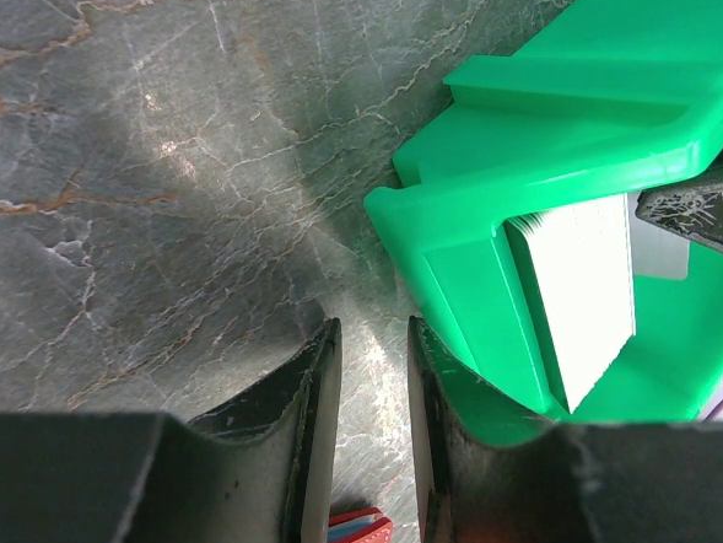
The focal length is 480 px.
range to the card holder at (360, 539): 176 millimeters
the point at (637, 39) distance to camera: 121 millimeters
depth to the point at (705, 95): 87 millimeters
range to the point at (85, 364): 112 millimeters
